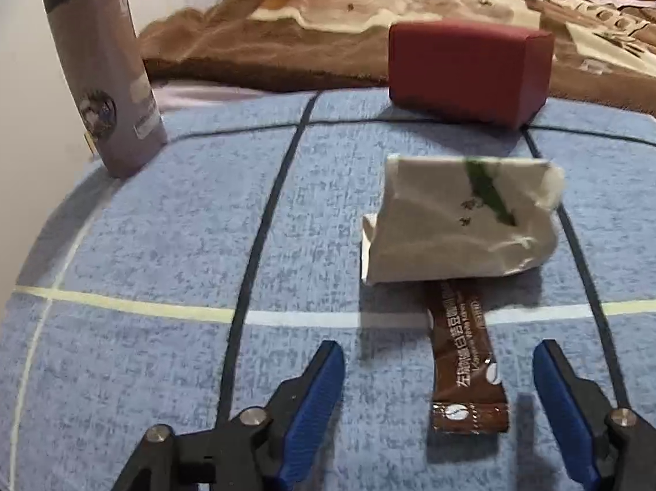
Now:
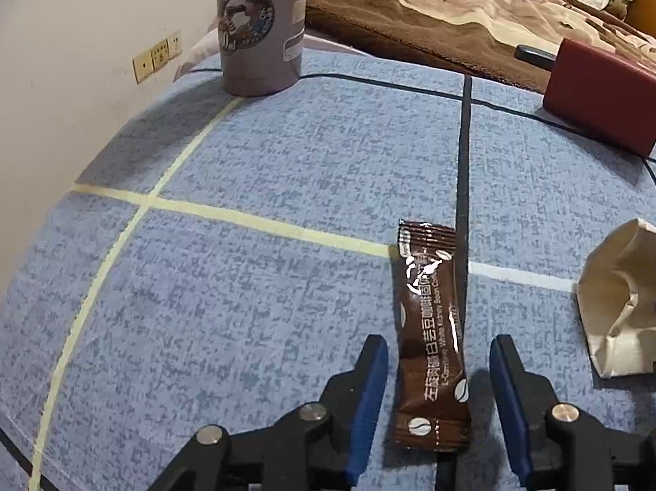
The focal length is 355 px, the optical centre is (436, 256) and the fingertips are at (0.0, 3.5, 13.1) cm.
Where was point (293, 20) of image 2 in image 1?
[135, 101]
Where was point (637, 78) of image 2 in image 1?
[480, 40]
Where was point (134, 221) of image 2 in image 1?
[45, 312]
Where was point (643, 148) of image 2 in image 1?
[510, 117]
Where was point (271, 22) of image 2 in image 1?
[114, 112]
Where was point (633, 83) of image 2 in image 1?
[476, 47]
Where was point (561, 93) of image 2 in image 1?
[402, 84]
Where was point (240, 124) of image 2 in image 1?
[112, 209]
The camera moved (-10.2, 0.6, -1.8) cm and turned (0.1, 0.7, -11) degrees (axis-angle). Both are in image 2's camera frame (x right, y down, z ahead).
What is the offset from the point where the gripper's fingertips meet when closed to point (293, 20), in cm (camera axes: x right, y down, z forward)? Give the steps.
In image 1: (135, 101)
Lens distortion: too large to triangulate
Depth by eye ~ 18.6 cm
Right of the camera ~ -9.7 cm
Down from the camera ~ -16.0 cm
From the fingertips = (right, down, depth) - fingertips = (-9.7, -16.0, 18.6) - (0.0, 3.5, 13.1) = (-9.7, -19.5, 5.5) cm
Between the fingers? no
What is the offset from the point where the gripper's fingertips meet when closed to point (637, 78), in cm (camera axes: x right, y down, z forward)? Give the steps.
In image 1: (480, 40)
Lens distortion: too large to triangulate
Depth by eye ~ 20.8 cm
Right of the camera ~ 14.9 cm
Down from the camera ~ -13.2 cm
From the fingertips = (right, down, depth) - fingertips = (14.9, -13.2, 20.8) - (0.0, 3.5, 13.1) = (14.9, -16.7, 7.7) cm
Between the fingers? no
